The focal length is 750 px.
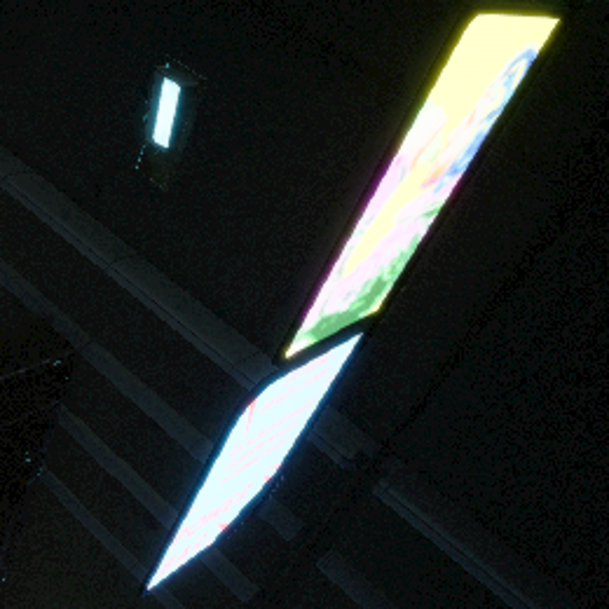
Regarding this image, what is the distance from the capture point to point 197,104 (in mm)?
5952

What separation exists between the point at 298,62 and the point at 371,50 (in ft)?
2.15

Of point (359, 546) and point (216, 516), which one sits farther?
point (359, 546)

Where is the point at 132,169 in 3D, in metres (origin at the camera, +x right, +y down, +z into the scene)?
(-1.47, -1.12, 6.43)

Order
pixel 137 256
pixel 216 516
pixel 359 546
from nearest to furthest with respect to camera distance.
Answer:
pixel 216 516
pixel 359 546
pixel 137 256

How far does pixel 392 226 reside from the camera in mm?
4142

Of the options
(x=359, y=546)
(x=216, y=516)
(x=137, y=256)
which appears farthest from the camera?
(x=137, y=256)

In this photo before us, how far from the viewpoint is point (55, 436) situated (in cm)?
750

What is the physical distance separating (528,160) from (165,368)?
3.17 m

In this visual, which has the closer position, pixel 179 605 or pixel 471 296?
pixel 471 296

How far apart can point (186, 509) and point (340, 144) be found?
2676 millimetres

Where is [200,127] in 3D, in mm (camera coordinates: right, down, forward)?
(-836, -1321, 5999)

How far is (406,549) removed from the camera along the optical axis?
5.63 m

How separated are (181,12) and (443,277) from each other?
2724 millimetres

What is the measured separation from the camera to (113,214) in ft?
21.8

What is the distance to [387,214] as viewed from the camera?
396 centimetres

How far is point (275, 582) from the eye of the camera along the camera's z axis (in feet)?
21.4

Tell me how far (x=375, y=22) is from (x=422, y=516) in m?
3.27

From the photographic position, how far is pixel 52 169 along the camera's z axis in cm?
691

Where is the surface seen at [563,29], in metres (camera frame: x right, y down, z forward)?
(1.18, -1.28, 4.28)

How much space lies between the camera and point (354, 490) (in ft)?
20.6

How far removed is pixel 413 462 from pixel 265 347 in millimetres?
1441
